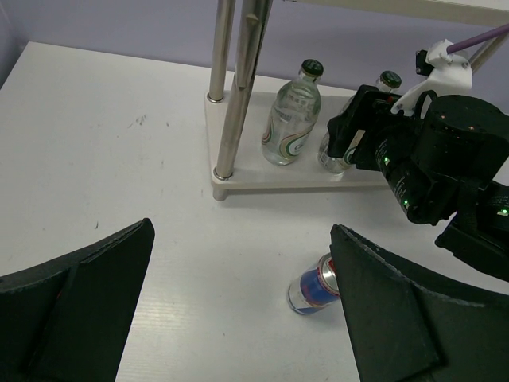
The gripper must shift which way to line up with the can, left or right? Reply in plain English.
My answer: right.

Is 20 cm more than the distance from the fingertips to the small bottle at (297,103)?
no

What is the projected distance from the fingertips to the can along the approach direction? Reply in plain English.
Around 6.5 cm forward.

